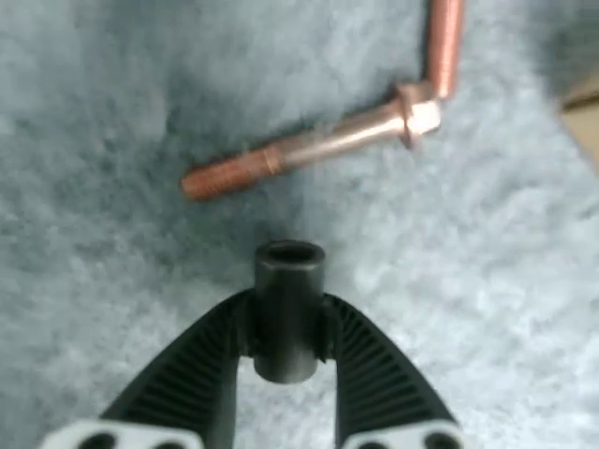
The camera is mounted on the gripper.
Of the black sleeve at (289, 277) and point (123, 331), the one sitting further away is point (123, 331).
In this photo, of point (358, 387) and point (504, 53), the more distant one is point (504, 53).
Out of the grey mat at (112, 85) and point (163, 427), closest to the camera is point (163, 427).
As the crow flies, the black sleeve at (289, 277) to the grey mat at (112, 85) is 0.075 m.
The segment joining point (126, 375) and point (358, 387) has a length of 0.078 m.
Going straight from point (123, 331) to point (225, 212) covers 0.048 m.
